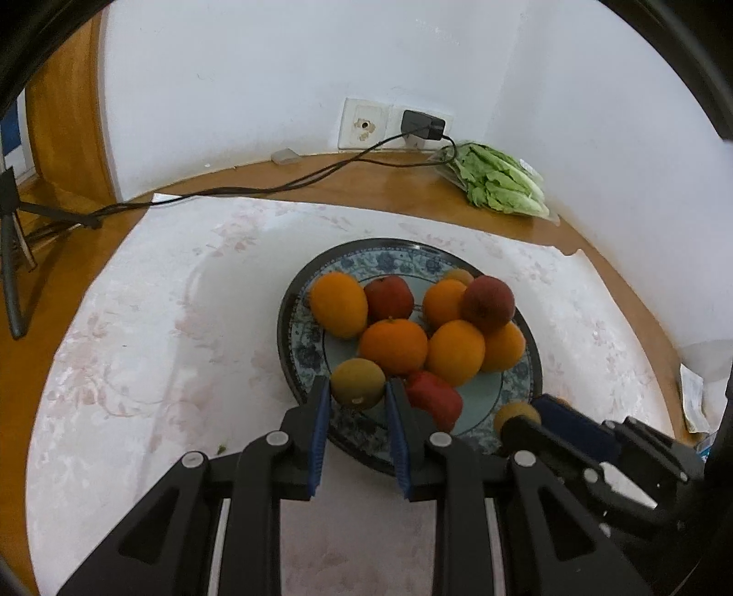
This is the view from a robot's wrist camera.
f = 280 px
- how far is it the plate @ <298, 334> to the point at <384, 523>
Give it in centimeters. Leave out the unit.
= 11.0
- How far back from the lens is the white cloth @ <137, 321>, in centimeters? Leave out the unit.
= 14.7
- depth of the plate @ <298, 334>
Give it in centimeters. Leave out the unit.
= 15.3
